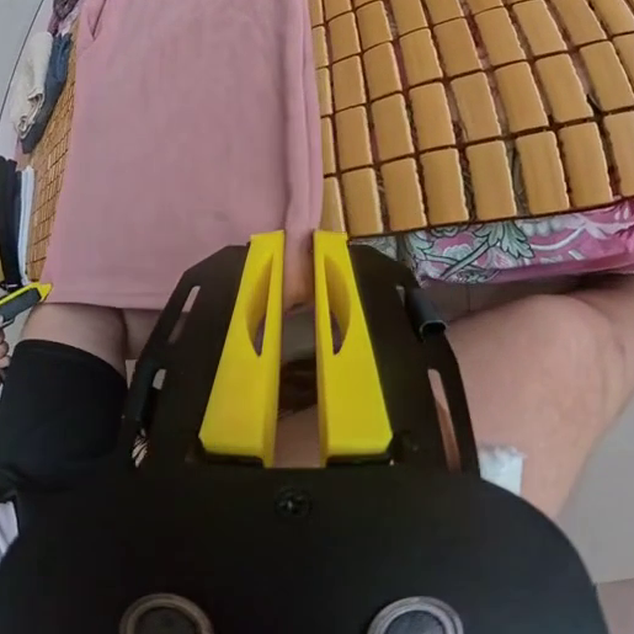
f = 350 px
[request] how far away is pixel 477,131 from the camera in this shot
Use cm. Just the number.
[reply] 14.6
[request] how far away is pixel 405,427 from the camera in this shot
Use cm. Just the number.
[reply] 6.8
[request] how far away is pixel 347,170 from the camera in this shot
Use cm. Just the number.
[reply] 18.8
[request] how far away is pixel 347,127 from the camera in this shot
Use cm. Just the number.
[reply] 18.3
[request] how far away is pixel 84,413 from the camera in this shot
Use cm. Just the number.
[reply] 34.8
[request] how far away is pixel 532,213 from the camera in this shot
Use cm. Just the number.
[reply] 14.2
